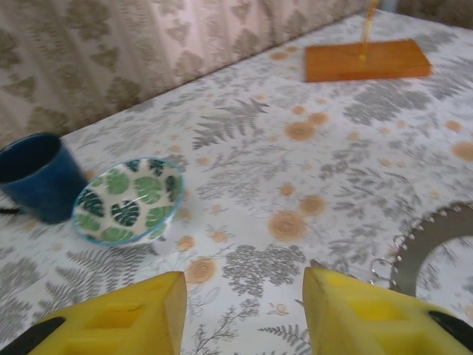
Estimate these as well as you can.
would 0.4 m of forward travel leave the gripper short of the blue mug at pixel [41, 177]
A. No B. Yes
A
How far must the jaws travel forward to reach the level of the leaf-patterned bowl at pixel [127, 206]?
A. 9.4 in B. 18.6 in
A
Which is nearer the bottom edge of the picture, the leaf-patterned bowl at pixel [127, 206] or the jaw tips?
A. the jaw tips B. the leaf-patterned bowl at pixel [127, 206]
A
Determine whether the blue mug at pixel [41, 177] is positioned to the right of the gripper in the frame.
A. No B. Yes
A
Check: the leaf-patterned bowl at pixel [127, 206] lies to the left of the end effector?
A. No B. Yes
B
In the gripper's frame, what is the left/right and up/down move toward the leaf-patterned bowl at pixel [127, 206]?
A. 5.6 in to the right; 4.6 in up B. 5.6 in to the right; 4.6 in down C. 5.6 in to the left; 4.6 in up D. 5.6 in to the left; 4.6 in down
D
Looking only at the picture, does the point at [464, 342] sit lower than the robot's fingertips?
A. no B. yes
B
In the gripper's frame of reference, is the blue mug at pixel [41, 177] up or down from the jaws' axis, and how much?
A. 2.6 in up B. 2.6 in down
B
